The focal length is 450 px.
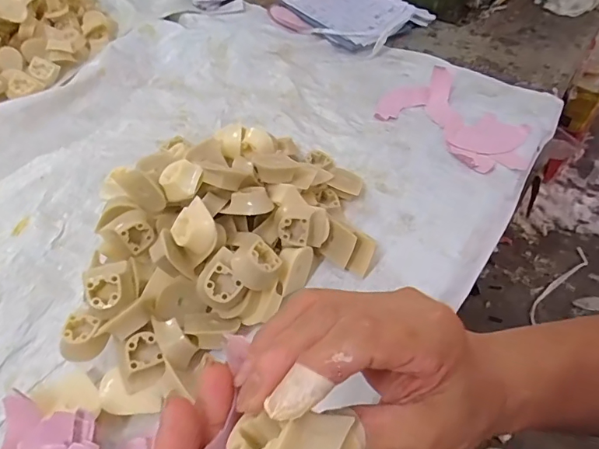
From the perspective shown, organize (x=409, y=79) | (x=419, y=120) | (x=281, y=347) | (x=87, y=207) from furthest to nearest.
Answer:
(x=409, y=79) > (x=419, y=120) > (x=87, y=207) > (x=281, y=347)

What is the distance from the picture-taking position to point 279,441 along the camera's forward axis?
0.166 metres

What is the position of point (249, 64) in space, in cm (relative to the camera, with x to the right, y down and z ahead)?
(-7.9, -25.3, 70.9)

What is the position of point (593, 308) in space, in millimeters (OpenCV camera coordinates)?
(811, 233, 1255)

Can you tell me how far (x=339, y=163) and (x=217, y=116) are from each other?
191mm

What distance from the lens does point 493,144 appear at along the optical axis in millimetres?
601

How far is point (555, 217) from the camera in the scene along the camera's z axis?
1471 millimetres

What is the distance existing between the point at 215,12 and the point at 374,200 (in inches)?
20.27

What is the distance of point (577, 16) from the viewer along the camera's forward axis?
86.7 cm

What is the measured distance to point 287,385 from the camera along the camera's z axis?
17.2 cm

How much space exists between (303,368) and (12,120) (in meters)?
0.554

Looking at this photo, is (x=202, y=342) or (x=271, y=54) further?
(x=271, y=54)

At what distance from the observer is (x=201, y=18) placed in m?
0.771

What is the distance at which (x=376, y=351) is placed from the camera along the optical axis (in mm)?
171

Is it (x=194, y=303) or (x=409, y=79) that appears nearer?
(x=194, y=303)

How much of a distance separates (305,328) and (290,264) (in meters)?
0.240

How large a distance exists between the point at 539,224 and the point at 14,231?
1448 millimetres

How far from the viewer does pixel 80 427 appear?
0.329m

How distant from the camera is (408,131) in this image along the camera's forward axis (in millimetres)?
621

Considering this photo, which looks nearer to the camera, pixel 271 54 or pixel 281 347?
pixel 281 347

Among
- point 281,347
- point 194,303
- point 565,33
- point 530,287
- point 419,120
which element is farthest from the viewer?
point 530,287

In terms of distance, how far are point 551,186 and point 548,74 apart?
966mm

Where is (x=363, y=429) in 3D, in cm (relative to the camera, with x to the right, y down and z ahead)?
(2.6, 8.3, 18.4)
